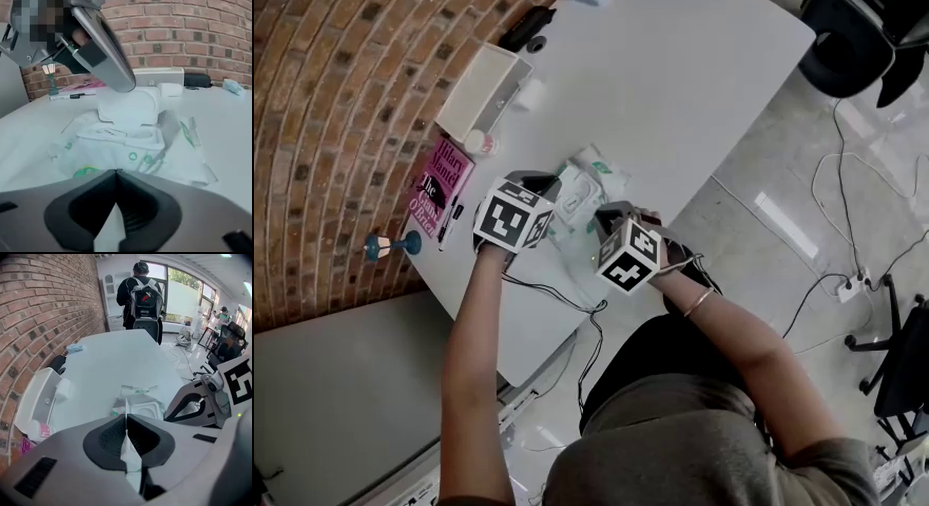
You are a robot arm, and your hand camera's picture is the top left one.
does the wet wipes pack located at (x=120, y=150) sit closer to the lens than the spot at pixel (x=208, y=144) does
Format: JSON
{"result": true}

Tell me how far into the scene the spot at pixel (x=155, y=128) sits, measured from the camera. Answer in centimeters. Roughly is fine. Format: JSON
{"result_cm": 14}

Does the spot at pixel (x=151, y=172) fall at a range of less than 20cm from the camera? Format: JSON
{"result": true}

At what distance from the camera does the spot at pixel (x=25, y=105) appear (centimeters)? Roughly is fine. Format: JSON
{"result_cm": 39}

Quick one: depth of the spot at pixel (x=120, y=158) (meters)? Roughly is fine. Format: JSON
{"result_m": 0.10}

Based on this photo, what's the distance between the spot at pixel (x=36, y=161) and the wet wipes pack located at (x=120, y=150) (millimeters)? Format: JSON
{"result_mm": 142}

